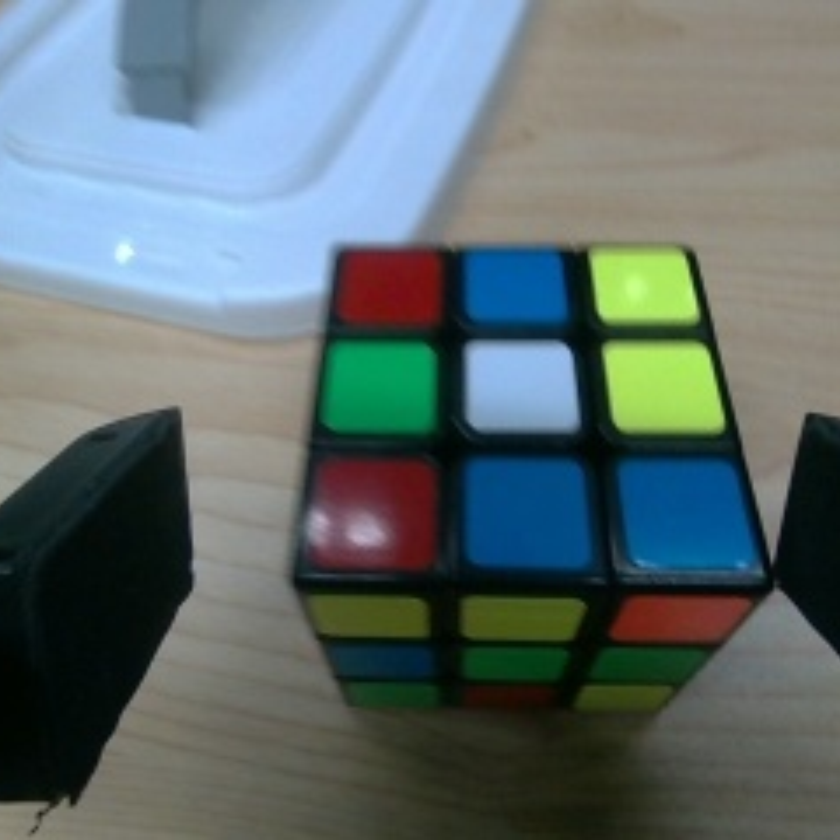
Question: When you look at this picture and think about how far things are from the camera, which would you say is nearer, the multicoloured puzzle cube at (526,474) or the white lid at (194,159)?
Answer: the multicoloured puzzle cube

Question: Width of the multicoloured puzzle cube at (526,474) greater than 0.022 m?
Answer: yes

